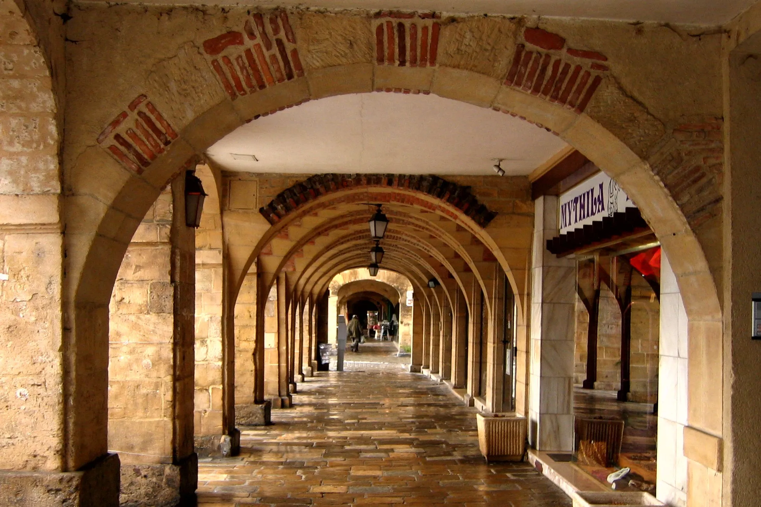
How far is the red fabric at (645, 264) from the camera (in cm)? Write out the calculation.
Edge pixels: (658, 246), (658, 279)
True span ~ 25.7 cm
Span in pixels = 279 - 246 = 33 px
Focal length ~ 660 px
Distance = focal length * true span / span in pixels = 660 * 25.7 / 33 = 514.0 cm
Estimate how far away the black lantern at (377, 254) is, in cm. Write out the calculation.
Edge pixels: (379, 242), (373, 263)
True span ~ 36.8 cm
Span in pixels = sqrt((379 - 373)**2 + (263 - 242)**2) = 22 px
Distance = focal length * true span / span in pixels = 660 * 36.8 / 22 = 1104.0 cm
